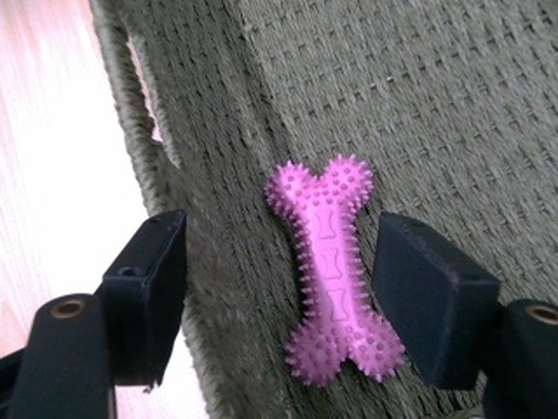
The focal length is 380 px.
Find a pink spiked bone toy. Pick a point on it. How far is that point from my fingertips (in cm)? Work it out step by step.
Where the fingertips would meet: at (273, 231), depth ~ 11.2 cm
Pink spiked bone toy: at (342, 330), depth ~ 18.6 cm
Forward = object depth - fingertip depth = 18.6 - 11.2 = 7.4 cm
Right of the fingertips ~ 4.0 cm
Down from the fingertips ~ 5.3 cm
Total distance = sqrt(forward**2 + right**2 + down**2) = sqrt(7.4**2 + 4.0**2 + 5.3**2) = 9.9 cm
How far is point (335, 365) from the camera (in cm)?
18.5
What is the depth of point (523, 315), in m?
0.063
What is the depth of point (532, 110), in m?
0.218
